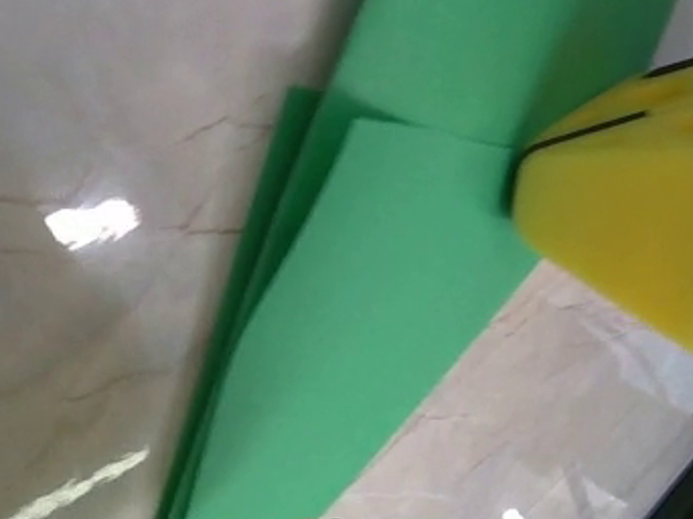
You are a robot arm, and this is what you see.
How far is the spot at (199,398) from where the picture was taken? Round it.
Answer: Maybe 4 in.
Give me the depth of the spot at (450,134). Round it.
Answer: Its depth is about 5 in.
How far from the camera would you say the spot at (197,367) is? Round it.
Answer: 4 in.
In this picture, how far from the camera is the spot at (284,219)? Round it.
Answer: Close to 4 in.
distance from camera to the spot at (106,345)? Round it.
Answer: Somewhere near 3 in.
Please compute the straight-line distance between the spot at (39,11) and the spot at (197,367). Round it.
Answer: Straight line: 2 in.
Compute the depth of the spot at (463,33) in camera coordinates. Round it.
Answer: It's roughly 4 in from the lens.
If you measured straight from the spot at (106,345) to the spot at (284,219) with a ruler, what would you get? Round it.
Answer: They're about 1 in apart.
